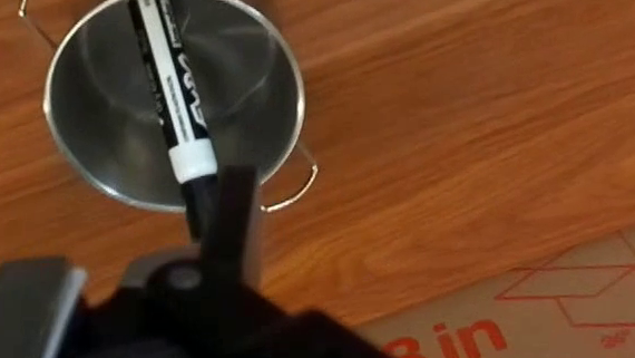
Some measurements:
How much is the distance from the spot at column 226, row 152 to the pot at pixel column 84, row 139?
About 6.5 cm.
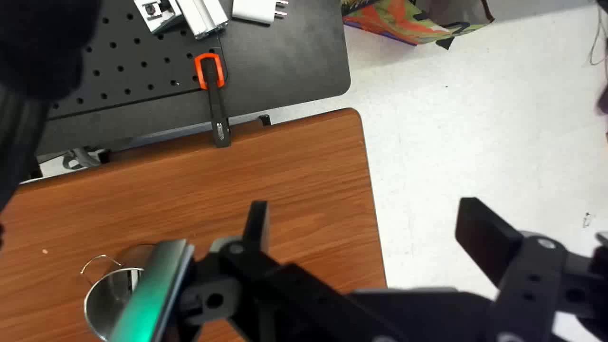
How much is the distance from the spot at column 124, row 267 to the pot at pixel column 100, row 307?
About 7.0 cm.
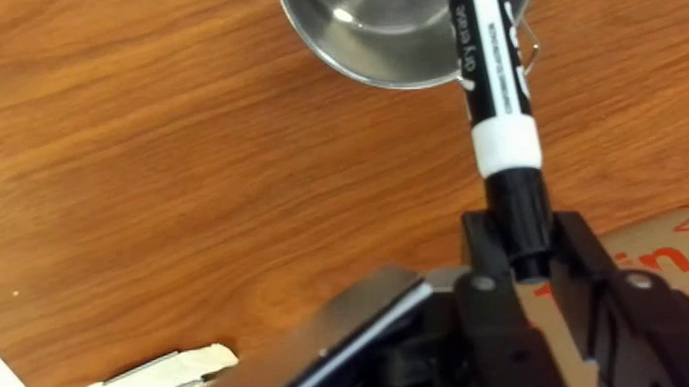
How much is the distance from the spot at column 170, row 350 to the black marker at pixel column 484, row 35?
About 29.2 cm.
